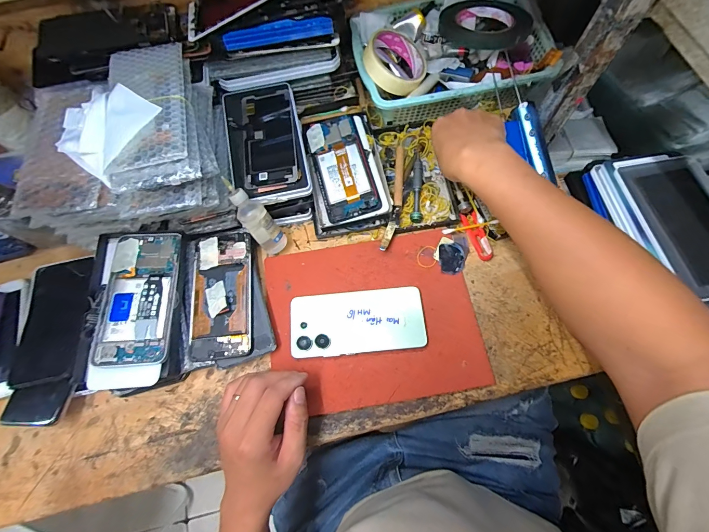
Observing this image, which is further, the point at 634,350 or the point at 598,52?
the point at 598,52

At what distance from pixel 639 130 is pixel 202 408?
0.85m

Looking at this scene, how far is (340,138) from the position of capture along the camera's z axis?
46.3 centimetres

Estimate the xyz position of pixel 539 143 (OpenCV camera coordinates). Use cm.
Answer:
(23.5, -15.7, 41.7)

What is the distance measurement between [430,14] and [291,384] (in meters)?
0.56

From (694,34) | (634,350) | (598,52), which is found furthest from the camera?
(598,52)

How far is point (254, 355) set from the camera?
1.245 feet

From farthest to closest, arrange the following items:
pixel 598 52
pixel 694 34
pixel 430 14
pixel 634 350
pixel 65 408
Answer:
pixel 430 14
pixel 65 408
pixel 598 52
pixel 694 34
pixel 634 350

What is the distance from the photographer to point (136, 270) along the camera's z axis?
0.39 metres

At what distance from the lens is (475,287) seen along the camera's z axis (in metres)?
0.41

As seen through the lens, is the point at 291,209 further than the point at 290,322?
Yes

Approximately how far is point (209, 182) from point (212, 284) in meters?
0.12

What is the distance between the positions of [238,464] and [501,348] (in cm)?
30.1

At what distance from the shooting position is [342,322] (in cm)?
39.3

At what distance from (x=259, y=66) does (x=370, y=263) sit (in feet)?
1.04

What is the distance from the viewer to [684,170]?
16.14 inches

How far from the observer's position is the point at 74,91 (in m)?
0.40

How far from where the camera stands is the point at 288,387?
0.33m

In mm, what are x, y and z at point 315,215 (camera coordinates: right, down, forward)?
(-53, -69, 445)

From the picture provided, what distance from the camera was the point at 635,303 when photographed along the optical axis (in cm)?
24.0

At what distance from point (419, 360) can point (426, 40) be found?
0.47 m

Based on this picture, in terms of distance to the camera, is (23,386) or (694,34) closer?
(694,34)

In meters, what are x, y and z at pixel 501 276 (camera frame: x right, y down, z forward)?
(0.188, 0.013, 0.417)
